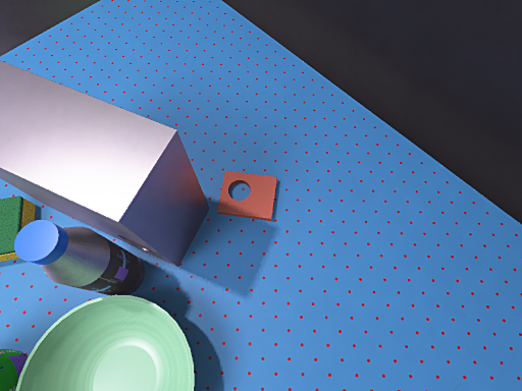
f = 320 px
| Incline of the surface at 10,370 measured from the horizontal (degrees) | 90 |
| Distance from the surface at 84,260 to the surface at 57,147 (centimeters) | 9 |
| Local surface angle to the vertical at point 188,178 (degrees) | 0 |
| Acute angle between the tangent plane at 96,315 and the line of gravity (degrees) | 31 |
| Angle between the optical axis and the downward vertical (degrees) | 23 |
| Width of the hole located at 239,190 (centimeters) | 3 |
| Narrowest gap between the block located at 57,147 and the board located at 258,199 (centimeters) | 1 |
